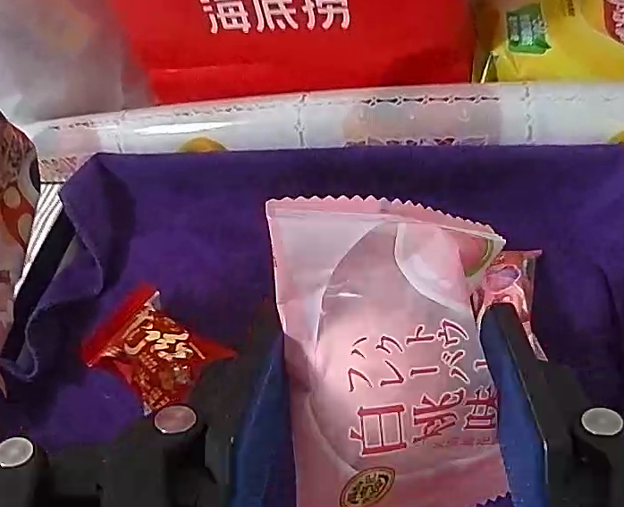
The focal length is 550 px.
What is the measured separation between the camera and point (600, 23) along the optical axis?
11.81 inches

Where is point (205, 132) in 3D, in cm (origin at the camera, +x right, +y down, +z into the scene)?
(-6.4, -6.9, 31.3)

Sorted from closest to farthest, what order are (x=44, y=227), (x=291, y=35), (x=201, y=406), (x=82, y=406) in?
(x=201, y=406) → (x=82, y=406) → (x=291, y=35) → (x=44, y=227)

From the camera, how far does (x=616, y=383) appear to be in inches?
8.04

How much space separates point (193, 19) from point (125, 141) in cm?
8.8

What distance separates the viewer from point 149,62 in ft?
1.180

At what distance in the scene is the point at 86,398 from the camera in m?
0.269

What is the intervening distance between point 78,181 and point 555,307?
284mm

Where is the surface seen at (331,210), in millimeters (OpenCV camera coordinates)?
(4, -8, 109)

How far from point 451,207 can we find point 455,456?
20.4 cm

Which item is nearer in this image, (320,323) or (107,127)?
(320,323)

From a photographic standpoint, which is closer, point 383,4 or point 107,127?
point 383,4

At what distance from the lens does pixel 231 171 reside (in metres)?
0.315

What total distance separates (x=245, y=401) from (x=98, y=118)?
305 mm

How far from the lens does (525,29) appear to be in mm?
304

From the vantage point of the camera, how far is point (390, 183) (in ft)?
0.964

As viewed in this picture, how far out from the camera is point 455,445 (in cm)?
9.6

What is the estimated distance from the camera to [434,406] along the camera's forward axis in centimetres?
9.4

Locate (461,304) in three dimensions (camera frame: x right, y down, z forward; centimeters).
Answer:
(2.7, 1.0, 9.9)

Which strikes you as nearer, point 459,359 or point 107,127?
point 459,359

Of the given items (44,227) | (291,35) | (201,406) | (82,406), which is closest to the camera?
(201,406)

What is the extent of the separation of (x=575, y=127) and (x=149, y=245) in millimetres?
252

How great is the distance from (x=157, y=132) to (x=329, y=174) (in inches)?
4.36
